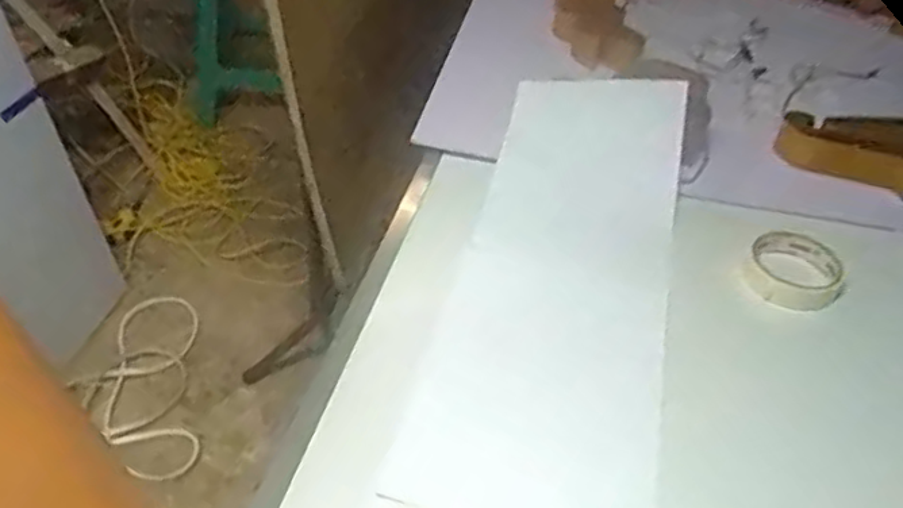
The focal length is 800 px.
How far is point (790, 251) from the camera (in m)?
0.780
